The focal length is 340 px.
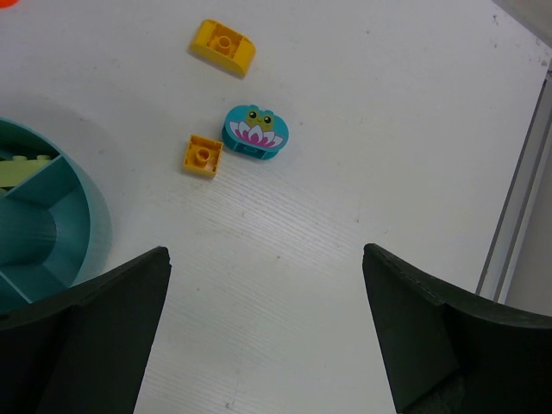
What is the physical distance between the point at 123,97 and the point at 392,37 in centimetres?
32.7

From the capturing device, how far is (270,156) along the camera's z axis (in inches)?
13.95

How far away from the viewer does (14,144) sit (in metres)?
0.256

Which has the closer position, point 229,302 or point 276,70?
point 229,302

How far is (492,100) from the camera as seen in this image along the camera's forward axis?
45.8 centimetres

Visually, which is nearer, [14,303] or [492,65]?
[14,303]

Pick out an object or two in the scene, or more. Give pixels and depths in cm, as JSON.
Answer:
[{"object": "teal dish", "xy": [61, 233], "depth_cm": 28.7}, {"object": "yellow brick", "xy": [223, 47], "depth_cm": 33.9}, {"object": "small yellow square", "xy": [203, 156], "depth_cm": 32.9}]

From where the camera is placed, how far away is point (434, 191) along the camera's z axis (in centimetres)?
41.2

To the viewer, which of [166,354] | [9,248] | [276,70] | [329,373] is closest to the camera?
[9,248]

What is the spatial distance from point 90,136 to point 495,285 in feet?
1.632

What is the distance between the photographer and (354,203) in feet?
1.250

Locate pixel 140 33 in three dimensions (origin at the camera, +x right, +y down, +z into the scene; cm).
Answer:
(-13.9, -17.7, 34.0)

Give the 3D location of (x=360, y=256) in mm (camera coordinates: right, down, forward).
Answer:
(90, 52, 374)

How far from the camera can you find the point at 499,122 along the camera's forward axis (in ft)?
1.497

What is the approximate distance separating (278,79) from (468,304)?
13.41 inches

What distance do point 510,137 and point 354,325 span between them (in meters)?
0.337

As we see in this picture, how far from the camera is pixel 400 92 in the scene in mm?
417

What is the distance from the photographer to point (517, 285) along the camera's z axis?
0.445m
